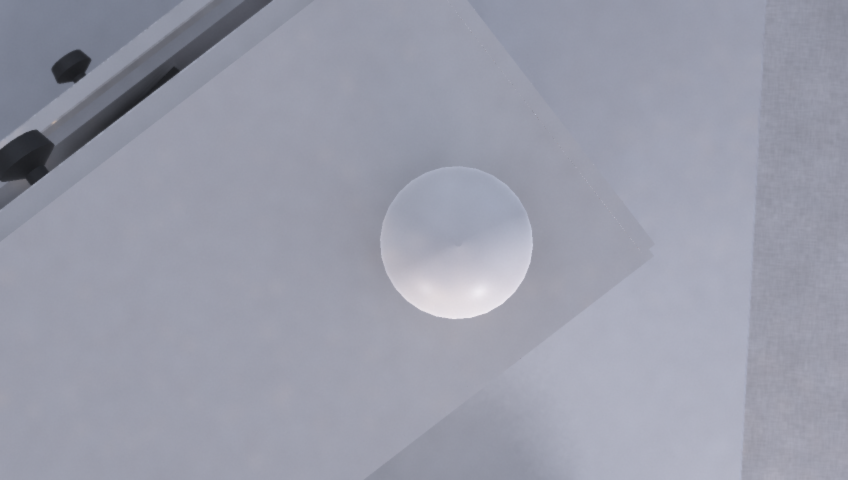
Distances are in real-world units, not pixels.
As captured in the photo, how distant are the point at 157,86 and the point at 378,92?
38.7 cm

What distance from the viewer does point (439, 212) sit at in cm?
46.4

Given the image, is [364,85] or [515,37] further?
[515,37]

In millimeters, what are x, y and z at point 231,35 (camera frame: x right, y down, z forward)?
(-77, -82, 526)

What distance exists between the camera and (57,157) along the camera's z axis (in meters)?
0.885

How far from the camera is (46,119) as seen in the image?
837mm

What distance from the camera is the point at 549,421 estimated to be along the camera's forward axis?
0.937 m

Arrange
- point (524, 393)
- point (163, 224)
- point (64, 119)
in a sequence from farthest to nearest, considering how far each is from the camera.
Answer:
point (524, 393)
point (64, 119)
point (163, 224)

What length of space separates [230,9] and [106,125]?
124 millimetres

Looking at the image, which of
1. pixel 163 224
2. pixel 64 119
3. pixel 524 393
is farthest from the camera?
pixel 524 393

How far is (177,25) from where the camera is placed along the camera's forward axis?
83.7 cm

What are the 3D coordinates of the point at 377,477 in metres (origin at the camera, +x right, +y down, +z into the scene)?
(-0.033, 0.170, 0.937)

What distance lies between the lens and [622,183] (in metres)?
0.938

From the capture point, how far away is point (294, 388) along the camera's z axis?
51.7 centimetres

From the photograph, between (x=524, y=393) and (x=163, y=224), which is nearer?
(x=163, y=224)

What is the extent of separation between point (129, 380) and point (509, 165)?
172 millimetres

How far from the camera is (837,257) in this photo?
169.4 cm

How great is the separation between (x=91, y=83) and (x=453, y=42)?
1.280 feet

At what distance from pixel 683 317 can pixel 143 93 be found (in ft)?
1.343

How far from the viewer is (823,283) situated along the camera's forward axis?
1.693 m

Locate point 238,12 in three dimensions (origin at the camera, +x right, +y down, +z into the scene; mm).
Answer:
(-123, -151, 871)

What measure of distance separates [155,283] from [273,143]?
0.072 meters

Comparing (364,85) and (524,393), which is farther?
(524,393)
